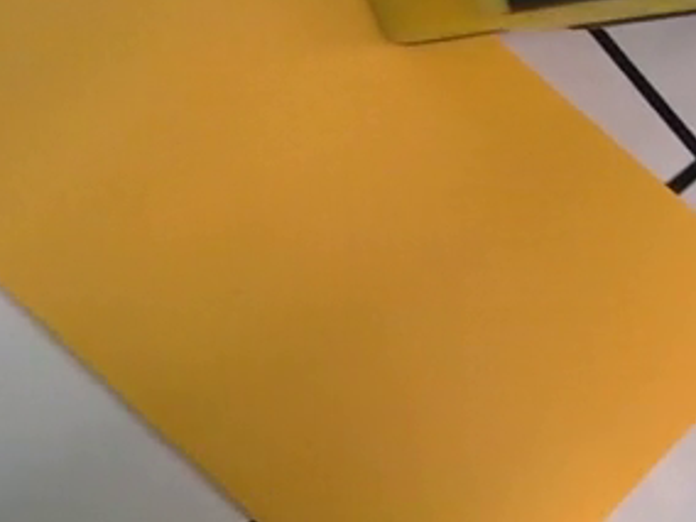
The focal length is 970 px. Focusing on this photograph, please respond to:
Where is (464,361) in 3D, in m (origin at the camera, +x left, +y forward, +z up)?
(-0.023, 0.191, -0.020)

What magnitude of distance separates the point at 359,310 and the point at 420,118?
4.4 centimetres

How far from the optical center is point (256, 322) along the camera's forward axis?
18.9cm

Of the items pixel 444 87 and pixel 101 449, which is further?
pixel 444 87

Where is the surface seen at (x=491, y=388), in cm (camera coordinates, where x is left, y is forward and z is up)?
(-2.9, 19.0, -2.5)

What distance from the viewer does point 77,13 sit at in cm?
20.2

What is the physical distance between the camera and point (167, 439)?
18.0 cm

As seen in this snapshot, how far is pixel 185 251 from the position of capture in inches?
7.51

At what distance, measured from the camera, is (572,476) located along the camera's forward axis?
0.19 metres

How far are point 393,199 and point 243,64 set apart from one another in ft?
0.14

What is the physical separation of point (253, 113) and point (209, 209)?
0.02m

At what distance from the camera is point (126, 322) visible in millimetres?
185

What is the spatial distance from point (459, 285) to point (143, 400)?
0.212 ft

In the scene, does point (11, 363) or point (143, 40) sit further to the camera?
point (143, 40)

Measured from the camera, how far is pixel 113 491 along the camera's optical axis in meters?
0.18

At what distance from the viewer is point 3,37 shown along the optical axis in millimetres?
198

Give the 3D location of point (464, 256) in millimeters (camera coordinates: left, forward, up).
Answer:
(-24, 198, 1)

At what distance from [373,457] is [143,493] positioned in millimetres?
42

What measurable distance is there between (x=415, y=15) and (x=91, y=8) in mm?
69

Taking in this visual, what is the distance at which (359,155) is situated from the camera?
202mm

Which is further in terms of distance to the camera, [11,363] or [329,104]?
[329,104]
